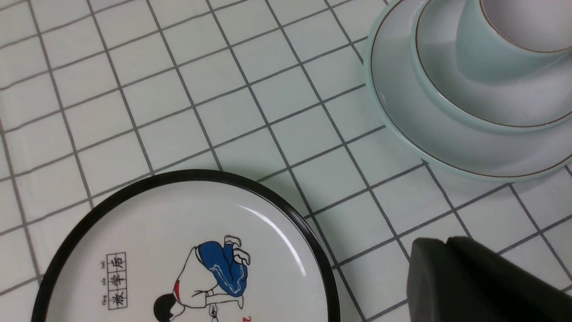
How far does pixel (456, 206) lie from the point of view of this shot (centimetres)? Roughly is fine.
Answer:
The camera is 30 centimetres from pixel (456, 206).
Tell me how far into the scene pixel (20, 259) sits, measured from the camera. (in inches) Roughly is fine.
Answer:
I'd say 11 inches.
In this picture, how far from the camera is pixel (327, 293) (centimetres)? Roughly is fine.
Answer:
Somewhere near 25 centimetres.
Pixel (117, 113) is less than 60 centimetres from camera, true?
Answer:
Yes.
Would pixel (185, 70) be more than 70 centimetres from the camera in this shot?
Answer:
No.
